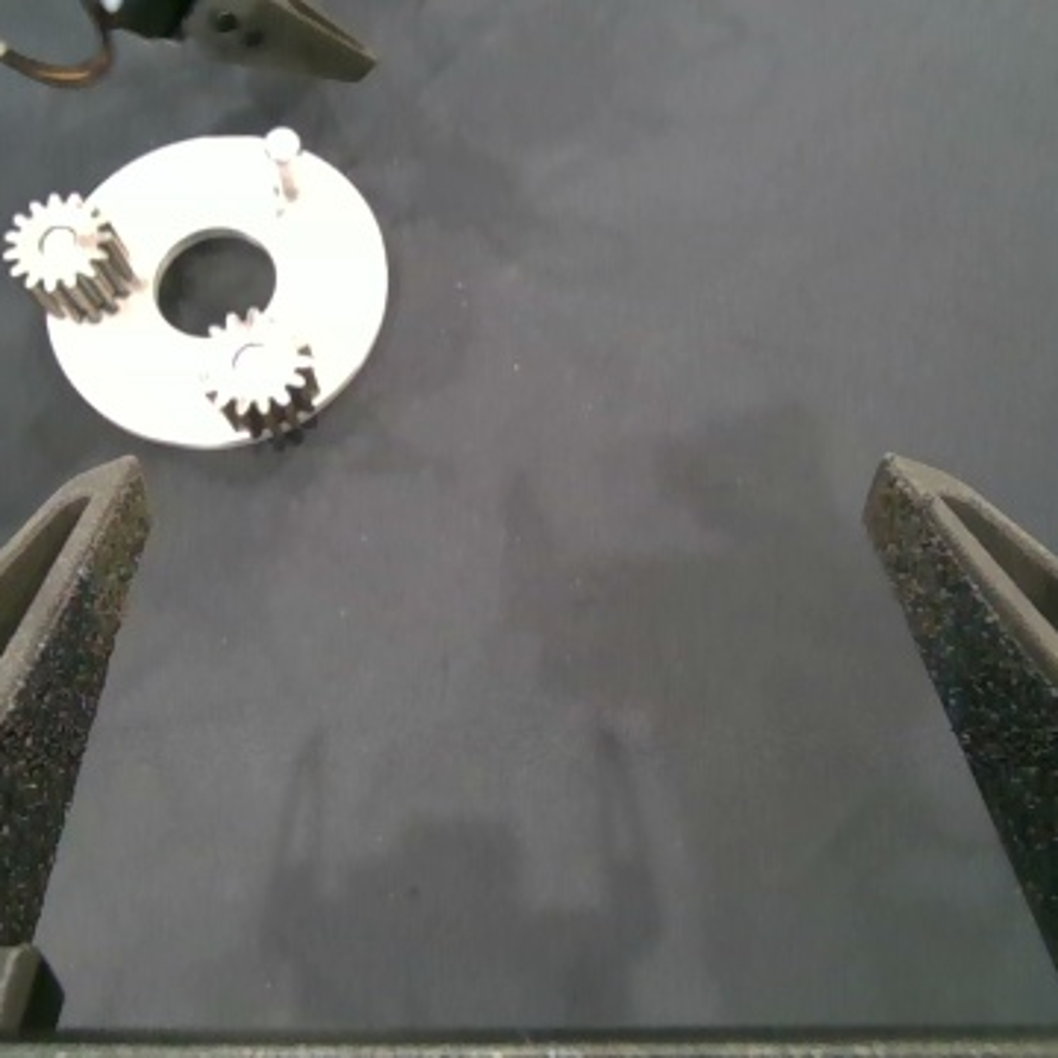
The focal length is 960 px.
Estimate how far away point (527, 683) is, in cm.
34.3
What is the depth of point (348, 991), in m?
0.316
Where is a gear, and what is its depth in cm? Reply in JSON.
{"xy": [69, 260], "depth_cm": 36.6}
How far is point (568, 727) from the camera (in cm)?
33.8
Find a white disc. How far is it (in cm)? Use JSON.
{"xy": [201, 192], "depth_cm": 40.1}
